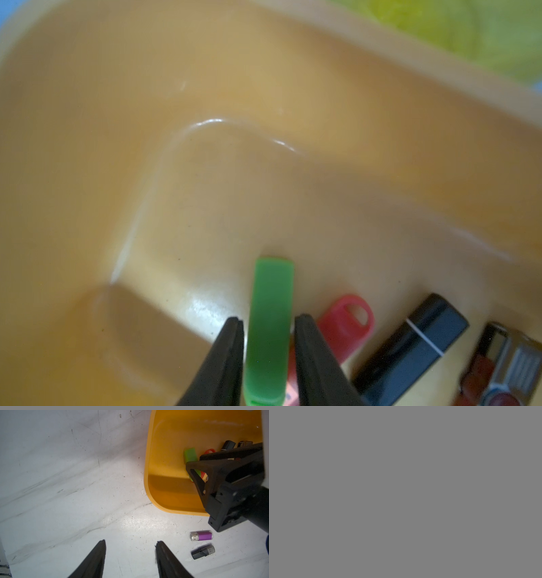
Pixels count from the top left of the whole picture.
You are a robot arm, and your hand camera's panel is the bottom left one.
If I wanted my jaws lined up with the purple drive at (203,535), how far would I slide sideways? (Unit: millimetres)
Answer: 165 mm to the right
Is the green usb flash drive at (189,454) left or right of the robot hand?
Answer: Right
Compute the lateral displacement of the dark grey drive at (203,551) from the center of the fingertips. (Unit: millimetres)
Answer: 171 mm to the right
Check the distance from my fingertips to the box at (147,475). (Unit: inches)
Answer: 3 in
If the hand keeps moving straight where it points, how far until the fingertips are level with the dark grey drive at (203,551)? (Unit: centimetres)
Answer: 8 cm
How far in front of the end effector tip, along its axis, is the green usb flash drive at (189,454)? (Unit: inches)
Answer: 5 in
